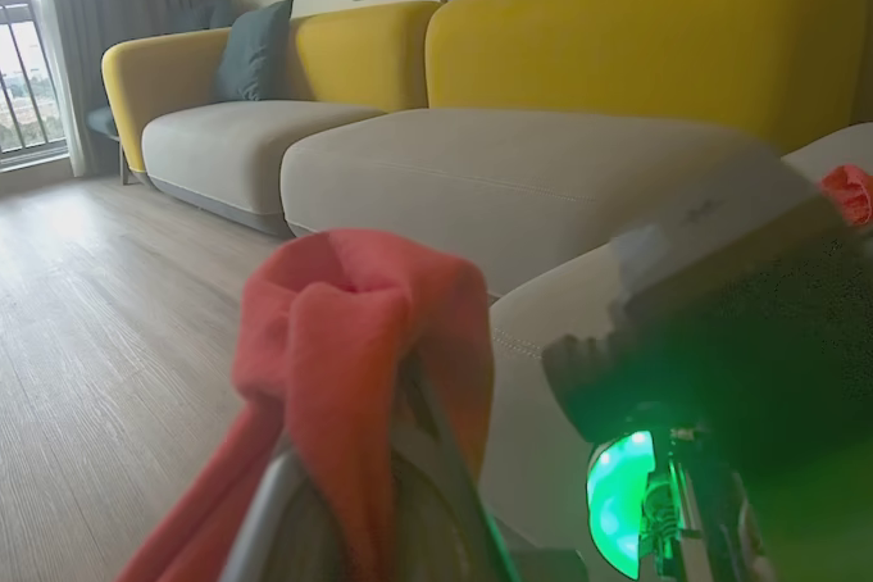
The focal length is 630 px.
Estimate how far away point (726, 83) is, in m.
1.245
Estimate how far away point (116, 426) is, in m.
1.171
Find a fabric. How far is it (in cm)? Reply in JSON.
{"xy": [718, 42], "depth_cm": 123.8}
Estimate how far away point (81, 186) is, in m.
3.099
